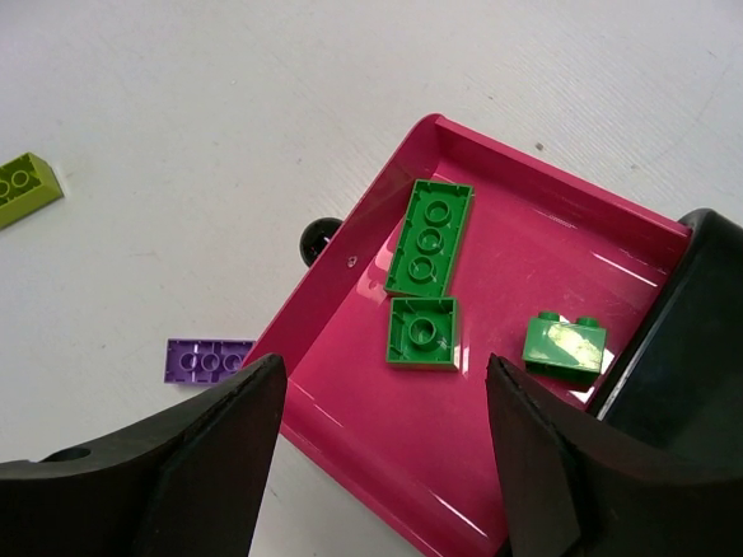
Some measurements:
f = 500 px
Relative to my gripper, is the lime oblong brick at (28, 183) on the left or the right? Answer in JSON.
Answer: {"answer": "left"}
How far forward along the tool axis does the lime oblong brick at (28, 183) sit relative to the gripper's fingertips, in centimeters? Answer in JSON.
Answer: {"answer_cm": 23.4}
